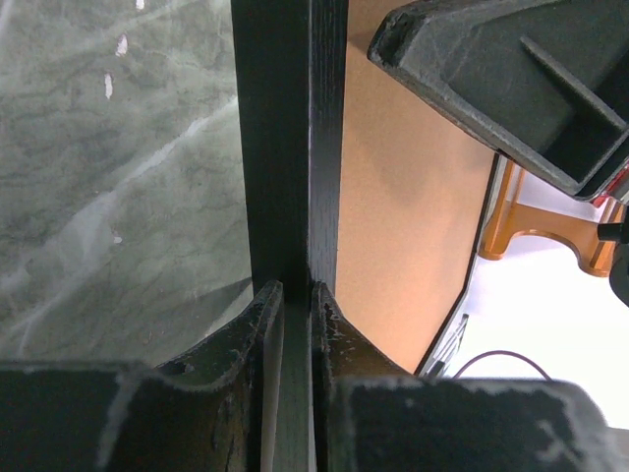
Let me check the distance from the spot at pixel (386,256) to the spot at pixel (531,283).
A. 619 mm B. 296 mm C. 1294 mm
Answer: A
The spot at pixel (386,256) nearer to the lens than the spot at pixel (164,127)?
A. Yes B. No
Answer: B
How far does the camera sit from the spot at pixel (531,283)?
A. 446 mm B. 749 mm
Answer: B
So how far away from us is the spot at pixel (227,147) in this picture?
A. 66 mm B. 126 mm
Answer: B
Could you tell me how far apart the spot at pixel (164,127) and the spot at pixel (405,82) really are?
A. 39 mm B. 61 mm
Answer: B
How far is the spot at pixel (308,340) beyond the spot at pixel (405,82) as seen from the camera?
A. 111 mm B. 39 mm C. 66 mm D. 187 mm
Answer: B
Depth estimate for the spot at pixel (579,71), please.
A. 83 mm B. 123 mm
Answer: B
